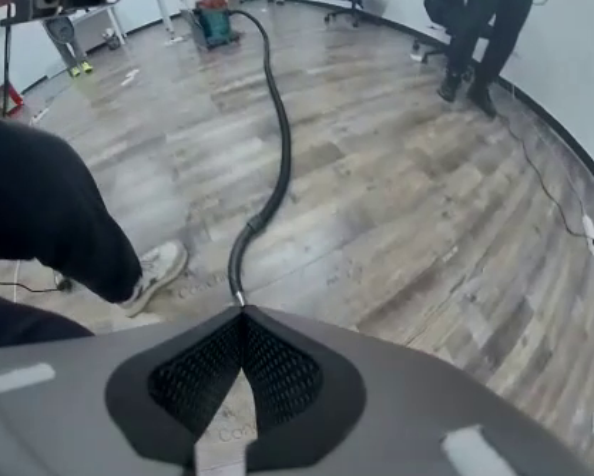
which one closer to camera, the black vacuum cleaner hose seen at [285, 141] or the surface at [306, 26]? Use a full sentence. Between the black vacuum cleaner hose seen at [285, 141] and the surface at [306, 26], the one that comes first in depth is the black vacuum cleaner hose seen at [285, 141].
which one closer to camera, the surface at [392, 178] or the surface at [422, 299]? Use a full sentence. Between the surface at [392, 178] and the surface at [422, 299], the one that comes first in depth is the surface at [422, 299].
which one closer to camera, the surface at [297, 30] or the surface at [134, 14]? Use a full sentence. Between the surface at [297, 30] and the surface at [134, 14], the one that comes first in depth is the surface at [297, 30].
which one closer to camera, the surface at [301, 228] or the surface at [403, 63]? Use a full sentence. Between the surface at [301, 228] and the surface at [403, 63], the one that comes first in depth is the surface at [301, 228].
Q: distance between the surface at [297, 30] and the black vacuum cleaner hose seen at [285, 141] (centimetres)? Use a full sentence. The actual distance between the surface at [297, 30] and the black vacuum cleaner hose seen at [285, 141] is close to 184.5 centimeters.
